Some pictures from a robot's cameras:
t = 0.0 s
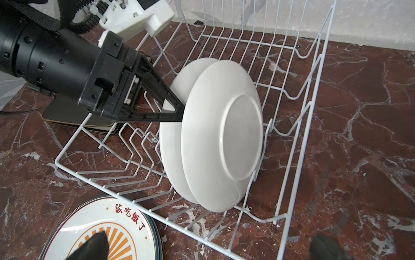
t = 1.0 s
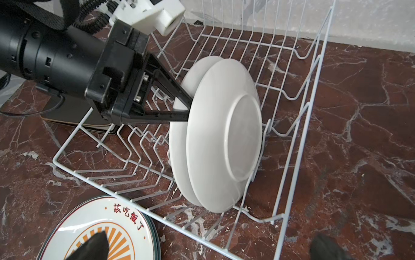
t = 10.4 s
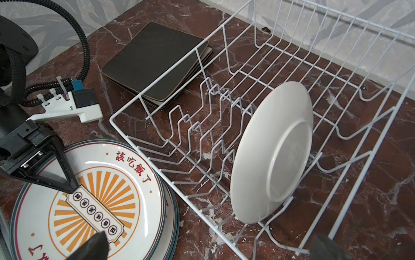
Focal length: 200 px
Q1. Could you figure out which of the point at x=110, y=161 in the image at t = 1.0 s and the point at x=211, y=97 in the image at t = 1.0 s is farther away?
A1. the point at x=110, y=161 in the image at t = 1.0 s

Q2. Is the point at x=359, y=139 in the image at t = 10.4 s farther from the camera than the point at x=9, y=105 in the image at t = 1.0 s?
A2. no

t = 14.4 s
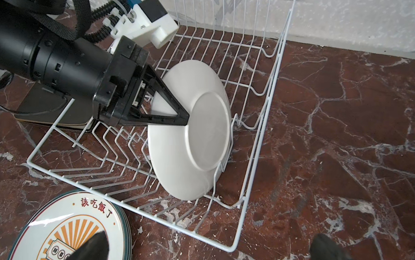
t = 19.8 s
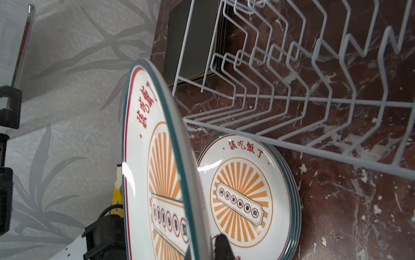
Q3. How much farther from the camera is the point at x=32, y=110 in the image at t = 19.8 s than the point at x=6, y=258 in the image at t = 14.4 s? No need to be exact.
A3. 22 cm

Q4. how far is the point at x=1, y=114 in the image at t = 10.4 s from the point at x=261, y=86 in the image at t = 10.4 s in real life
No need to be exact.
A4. approximately 45 cm

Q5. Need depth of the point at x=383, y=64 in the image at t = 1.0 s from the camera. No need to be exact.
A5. approximately 42 cm

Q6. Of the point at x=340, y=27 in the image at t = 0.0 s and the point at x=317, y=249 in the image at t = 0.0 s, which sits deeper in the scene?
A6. the point at x=340, y=27 in the image at t = 0.0 s

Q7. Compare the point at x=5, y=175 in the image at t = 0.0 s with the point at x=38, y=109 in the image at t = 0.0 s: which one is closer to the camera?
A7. the point at x=5, y=175 in the image at t = 0.0 s

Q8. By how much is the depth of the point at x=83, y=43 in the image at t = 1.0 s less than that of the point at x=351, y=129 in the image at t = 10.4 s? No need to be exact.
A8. 24 cm

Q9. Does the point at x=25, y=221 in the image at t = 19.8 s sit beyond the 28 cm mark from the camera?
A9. yes

